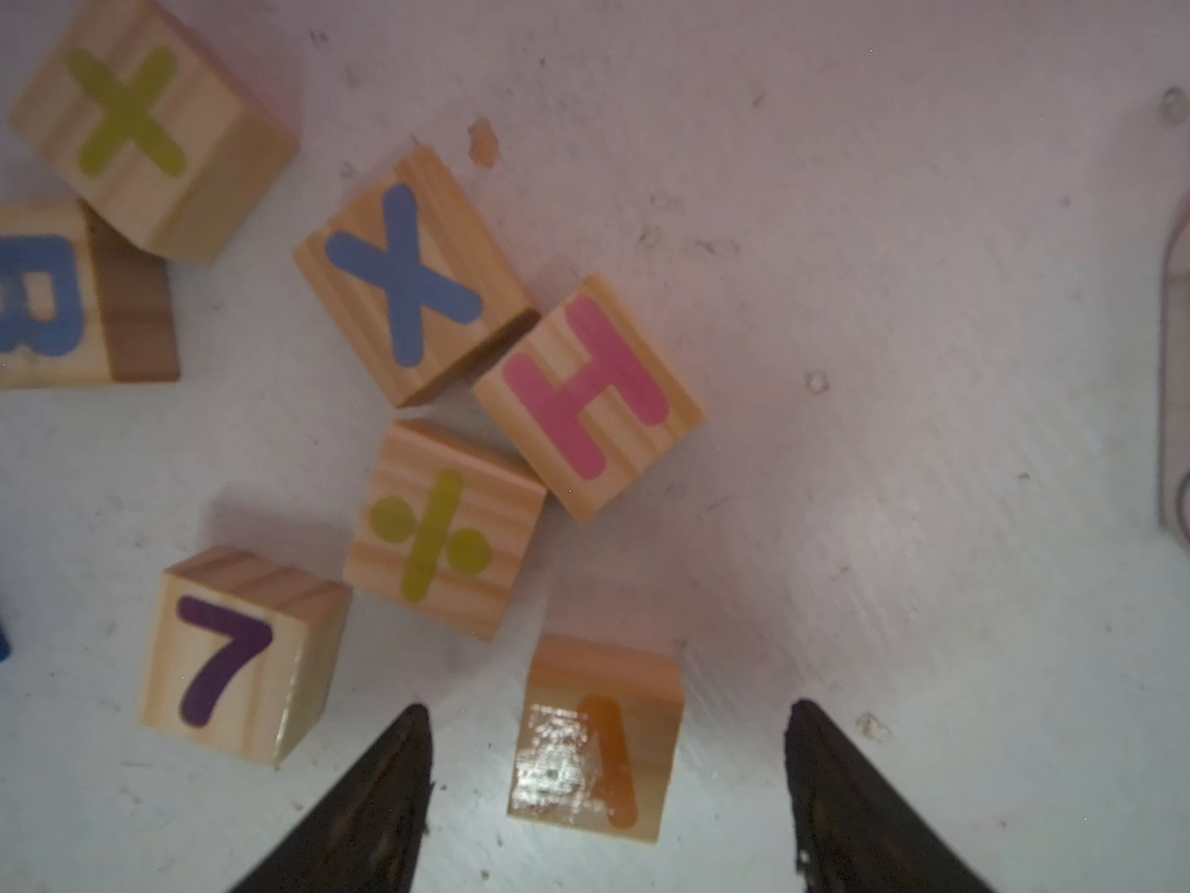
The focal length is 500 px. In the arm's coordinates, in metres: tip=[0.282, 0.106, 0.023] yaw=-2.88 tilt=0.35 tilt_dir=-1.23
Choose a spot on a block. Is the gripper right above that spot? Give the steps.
Block: at (131, 113)
Spot straight below the gripper: (620, 731)
Error right in the image: about -0.082 m
Error up in the image: about 0.103 m
Image right, in the arm's axes = (cos(yaw), sin(yaw)) = (cos(-2.88), sin(-2.88)) = (-0.966, -0.259)
Image up, in the arm's axes = (-sin(yaw), cos(yaw)) = (0.259, -0.966)
Move = error right * image right + error up * image up = -0.082 * (-0.966, -0.259) + 0.103 * (0.259, -0.966) = (0.106, -0.078) m
Target = tip + move = (0.282, 0.106) + (0.106, -0.078) = (0.388, 0.028) m
Length of the move = sqrt(0.106^2 + (-0.078)^2) = 0.132 m
Lined up (within 0.02 m)? 0.132 >= 0.02, so no
